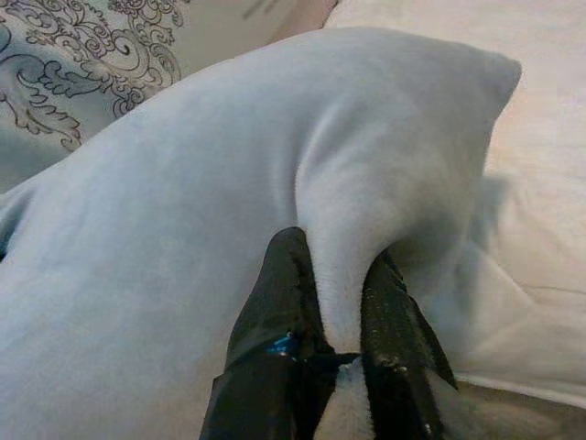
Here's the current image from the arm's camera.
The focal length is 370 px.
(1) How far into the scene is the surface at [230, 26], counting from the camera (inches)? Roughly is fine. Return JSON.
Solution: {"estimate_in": 23}
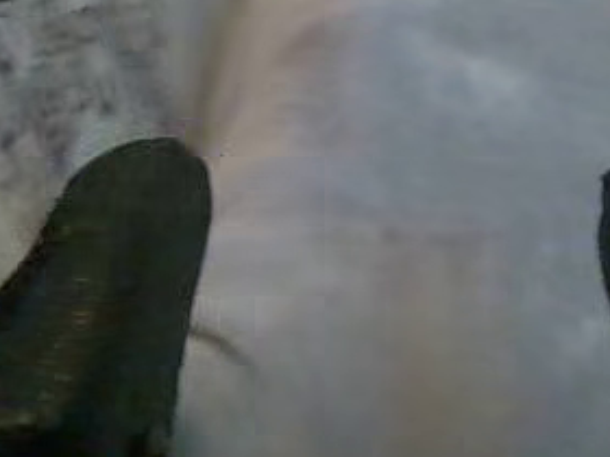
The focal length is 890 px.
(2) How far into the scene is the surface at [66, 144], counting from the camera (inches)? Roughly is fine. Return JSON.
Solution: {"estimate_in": 7}
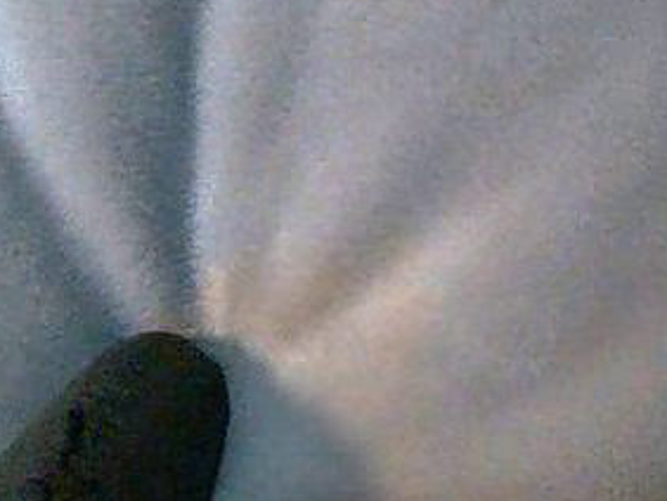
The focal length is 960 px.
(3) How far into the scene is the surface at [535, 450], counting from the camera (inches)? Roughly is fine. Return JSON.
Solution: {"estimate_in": 3}
